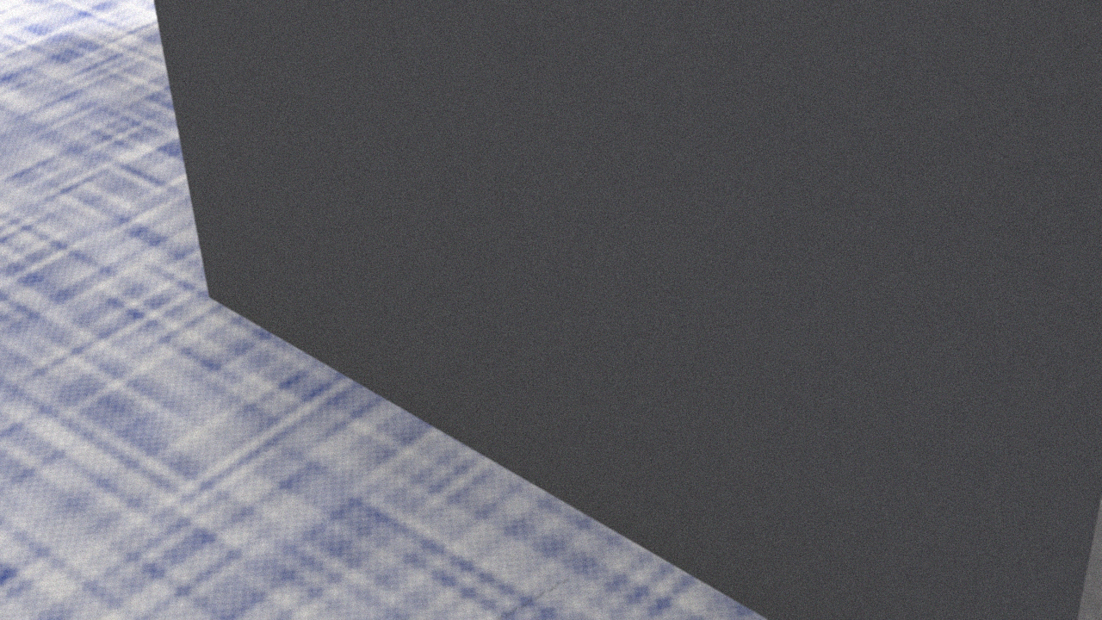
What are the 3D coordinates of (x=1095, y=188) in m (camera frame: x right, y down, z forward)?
(0.083, -0.018, 0.251)

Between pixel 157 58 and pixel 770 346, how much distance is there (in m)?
0.349

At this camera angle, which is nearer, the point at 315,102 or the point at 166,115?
the point at 315,102

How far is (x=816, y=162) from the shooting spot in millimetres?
287

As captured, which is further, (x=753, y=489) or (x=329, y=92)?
(x=329, y=92)

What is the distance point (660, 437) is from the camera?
0.352 m

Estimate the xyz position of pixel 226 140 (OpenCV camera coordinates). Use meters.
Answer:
(-0.083, -0.043, 0.421)

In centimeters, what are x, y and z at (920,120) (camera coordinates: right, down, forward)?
(6.0, -3.1, 26.8)

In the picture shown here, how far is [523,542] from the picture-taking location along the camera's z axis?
1.240 ft

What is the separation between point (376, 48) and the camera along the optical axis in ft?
1.182

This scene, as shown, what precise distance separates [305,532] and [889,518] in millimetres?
140

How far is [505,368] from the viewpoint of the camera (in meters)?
0.381

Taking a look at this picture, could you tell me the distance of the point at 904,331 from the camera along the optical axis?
291 mm

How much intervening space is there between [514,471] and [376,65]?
0.103m

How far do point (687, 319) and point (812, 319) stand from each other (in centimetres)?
3.2

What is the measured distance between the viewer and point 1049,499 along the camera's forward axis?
0.935ft

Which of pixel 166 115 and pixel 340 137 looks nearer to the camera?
pixel 340 137

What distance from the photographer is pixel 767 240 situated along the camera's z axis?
0.304 m

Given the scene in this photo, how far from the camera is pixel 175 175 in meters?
0.525

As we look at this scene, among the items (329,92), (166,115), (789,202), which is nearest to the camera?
(789,202)

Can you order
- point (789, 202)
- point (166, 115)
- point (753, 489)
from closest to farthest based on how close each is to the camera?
1. point (789, 202)
2. point (753, 489)
3. point (166, 115)

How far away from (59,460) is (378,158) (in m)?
0.113

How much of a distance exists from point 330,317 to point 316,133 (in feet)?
0.181
